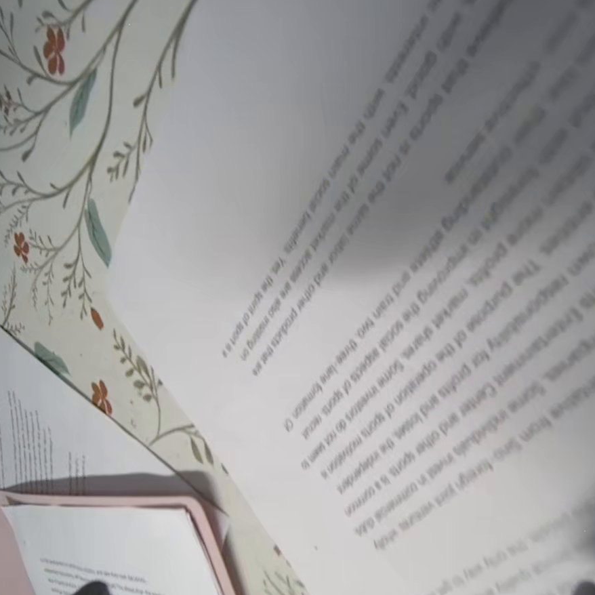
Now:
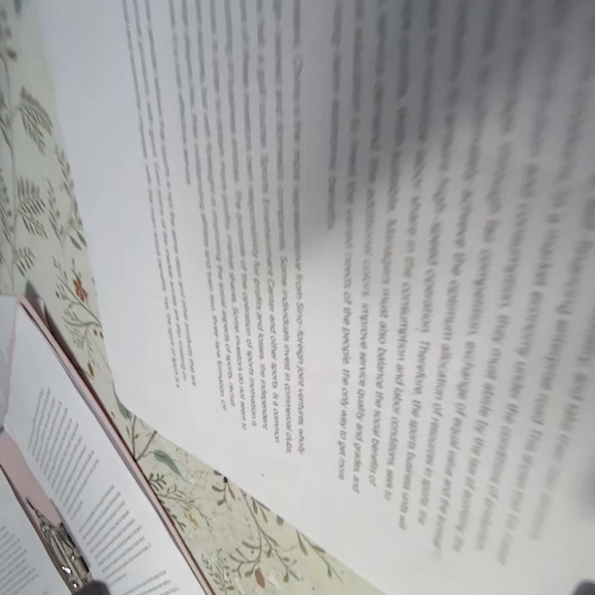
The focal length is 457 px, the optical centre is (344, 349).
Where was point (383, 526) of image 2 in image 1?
out of view
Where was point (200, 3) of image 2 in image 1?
out of view
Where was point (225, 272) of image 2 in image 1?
out of view
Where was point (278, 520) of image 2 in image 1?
out of view
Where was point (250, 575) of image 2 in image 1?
out of view
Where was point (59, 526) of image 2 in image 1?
out of view
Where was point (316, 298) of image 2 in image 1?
out of view
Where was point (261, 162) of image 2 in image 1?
out of view
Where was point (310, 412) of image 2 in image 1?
out of view
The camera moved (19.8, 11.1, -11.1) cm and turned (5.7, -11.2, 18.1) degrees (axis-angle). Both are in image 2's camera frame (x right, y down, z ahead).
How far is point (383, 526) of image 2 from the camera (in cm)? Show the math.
Same point in image 1: out of view, so can't triangulate
Estimated depth: about 15.8 cm
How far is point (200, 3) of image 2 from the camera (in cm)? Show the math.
Same point in image 1: out of view, so can't triangulate
Estimated depth: about 13.2 cm
